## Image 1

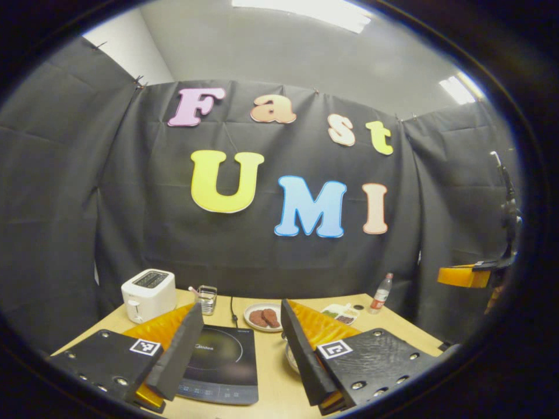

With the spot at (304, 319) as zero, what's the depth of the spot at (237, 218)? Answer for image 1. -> approximately 0.726 metres
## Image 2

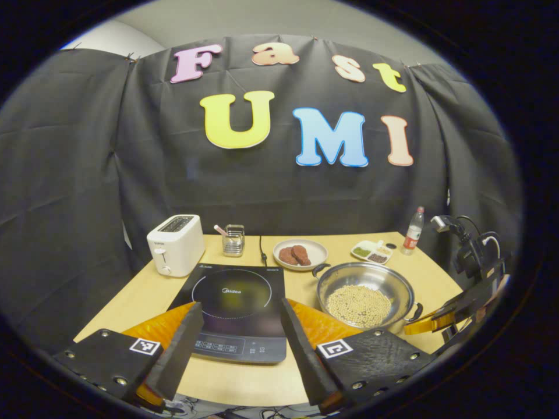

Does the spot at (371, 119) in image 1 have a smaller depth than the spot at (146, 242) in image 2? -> no
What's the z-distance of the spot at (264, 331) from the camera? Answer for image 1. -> approximately 0.537 metres
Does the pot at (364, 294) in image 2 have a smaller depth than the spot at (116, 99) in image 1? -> yes
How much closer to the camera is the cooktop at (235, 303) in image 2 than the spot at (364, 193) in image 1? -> 0.650 metres
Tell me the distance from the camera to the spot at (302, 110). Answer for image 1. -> approximately 0.958 metres
